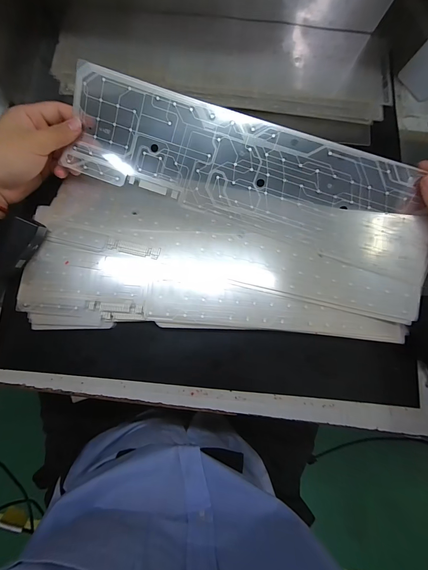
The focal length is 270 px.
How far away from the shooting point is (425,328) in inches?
12.61

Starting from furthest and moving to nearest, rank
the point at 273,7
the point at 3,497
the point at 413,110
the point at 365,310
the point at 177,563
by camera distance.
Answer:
the point at 3,497 → the point at 413,110 → the point at 273,7 → the point at 365,310 → the point at 177,563

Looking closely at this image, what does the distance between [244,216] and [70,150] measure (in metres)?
0.21

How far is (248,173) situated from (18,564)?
14.98 inches

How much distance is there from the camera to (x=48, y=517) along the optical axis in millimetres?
309

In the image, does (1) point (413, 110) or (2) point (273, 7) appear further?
(1) point (413, 110)

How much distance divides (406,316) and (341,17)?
0.40 meters

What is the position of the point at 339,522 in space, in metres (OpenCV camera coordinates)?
(0.491, 0.941, 1.208)

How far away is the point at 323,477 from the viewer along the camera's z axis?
49.32 inches

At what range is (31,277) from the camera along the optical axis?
28.9cm

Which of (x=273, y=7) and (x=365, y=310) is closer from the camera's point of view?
(x=365, y=310)

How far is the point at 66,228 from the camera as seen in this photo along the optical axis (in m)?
0.30

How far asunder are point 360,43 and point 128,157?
373 millimetres

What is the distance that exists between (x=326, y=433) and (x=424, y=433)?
0.35 metres

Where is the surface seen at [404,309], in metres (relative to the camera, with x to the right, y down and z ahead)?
(0.200, 0.023, 0.312)

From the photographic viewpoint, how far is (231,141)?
0.949 feet

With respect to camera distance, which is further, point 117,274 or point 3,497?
point 3,497

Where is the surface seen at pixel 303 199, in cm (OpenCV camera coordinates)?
(9.6, -9.6, 30.3)

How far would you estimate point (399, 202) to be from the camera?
0.30 m

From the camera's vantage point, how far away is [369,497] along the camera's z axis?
114.3cm

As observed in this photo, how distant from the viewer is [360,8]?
355 millimetres

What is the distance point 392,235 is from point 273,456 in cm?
43.1

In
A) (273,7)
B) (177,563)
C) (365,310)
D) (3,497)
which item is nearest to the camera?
(177,563)
